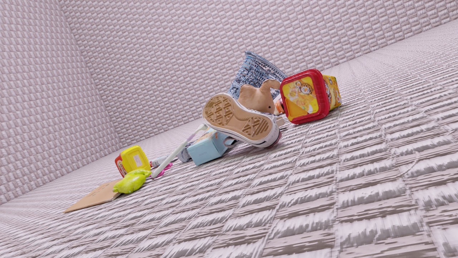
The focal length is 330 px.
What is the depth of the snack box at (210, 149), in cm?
83.6
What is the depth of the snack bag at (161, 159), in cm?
103.5
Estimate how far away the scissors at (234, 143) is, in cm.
84.6
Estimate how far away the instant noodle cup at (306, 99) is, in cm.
79.0
